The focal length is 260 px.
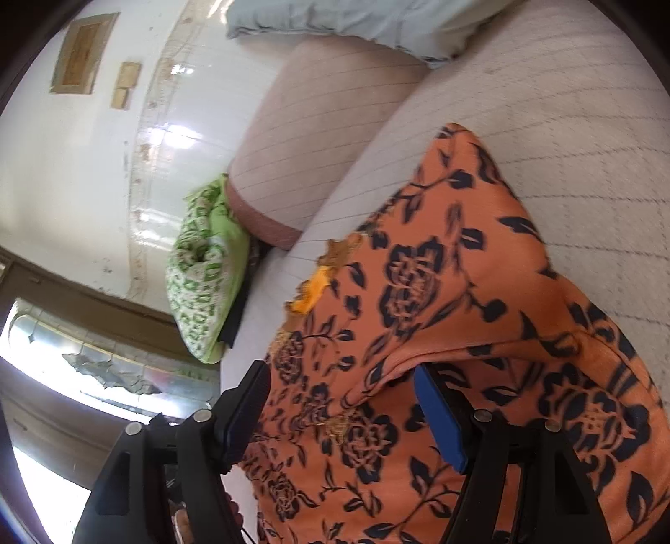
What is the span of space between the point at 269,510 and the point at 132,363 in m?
1.10

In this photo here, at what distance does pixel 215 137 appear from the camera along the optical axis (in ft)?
1.98

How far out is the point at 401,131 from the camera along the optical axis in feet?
0.95

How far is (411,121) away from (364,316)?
10.20 inches

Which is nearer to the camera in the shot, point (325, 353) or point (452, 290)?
point (452, 290)

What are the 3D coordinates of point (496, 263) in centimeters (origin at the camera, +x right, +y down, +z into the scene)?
(8.1, -1.6, 11.5)

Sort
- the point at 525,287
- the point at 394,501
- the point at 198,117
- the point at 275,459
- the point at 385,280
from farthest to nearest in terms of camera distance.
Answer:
the point at 198,117 → the point at 275,459 → the point at 385,280 → the point at 394,501 → the point at 525,287

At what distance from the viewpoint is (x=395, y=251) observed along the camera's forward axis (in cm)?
20.6

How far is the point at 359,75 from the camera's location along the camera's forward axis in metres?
0.30

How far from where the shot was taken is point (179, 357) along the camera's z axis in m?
1.06

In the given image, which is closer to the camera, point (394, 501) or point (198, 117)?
point (394, 501)

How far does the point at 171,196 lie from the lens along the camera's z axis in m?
0.73

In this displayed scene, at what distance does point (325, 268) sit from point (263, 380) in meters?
0.23

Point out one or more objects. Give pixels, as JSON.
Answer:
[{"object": "white tiled wall", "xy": [84, 176]}]

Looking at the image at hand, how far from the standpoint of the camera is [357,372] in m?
0.21

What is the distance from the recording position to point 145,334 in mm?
1001

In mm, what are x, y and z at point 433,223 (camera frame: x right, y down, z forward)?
(67, -50, 170)

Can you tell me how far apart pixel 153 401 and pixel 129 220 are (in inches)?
31.53
